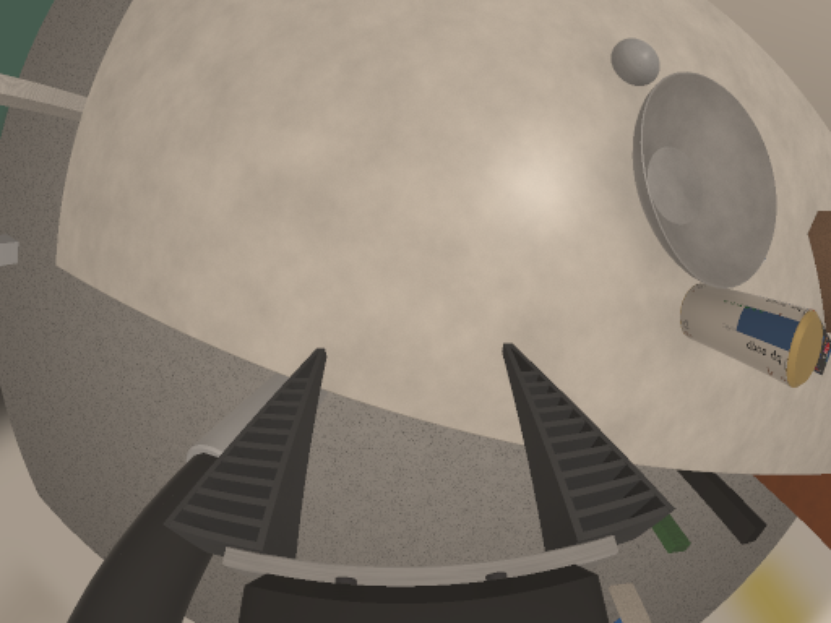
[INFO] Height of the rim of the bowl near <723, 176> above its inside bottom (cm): 5.9 cm
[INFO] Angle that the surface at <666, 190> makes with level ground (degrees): 0 deg
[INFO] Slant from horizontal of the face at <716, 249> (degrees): 46 deg
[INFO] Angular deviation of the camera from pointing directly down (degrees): 12 deg
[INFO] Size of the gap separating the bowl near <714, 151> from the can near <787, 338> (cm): 0.8 cm
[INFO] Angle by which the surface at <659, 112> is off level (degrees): 47 deg
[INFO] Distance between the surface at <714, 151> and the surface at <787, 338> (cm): 17.8 cm
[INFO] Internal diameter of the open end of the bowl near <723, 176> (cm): 16.2 cm
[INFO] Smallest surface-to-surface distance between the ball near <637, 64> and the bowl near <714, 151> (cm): 1.8 cm
